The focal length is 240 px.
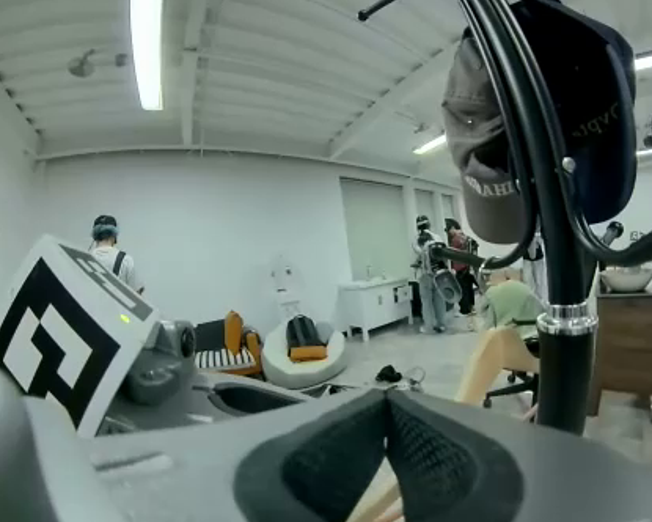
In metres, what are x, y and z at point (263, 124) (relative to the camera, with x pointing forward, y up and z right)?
(2.884, 1.711, -0.854)

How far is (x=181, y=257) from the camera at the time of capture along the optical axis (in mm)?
2774

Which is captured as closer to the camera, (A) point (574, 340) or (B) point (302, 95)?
(A) point (574, 340)

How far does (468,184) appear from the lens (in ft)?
0.837

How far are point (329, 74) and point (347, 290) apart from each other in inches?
105.01

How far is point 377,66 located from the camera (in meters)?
1.996

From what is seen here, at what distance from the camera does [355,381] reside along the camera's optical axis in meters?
2.086

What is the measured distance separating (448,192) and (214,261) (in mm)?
4739

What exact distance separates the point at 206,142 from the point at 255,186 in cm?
83.7

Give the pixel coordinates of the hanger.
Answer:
(564, 367)

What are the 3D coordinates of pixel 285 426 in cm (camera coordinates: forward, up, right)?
(7.0, -5.4, -1.6)

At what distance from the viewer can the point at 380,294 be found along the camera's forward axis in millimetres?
3361

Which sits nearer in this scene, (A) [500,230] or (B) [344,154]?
(A) [500,230]

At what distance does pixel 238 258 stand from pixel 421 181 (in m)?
3.805

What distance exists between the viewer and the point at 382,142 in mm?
3440

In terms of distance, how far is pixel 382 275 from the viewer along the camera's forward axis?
3.917 metres

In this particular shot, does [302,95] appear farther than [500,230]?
Yes

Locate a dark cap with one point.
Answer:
[596,109]

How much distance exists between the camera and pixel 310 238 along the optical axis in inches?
135.56
